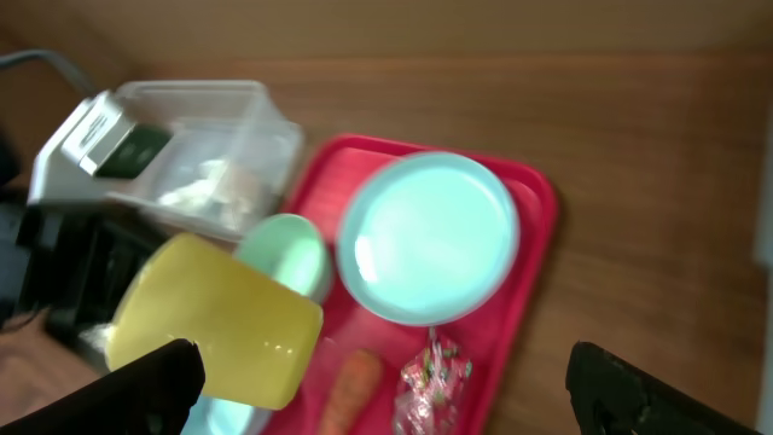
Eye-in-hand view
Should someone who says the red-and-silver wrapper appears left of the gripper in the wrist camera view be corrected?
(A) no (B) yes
B
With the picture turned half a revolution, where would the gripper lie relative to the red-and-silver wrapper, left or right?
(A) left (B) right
B
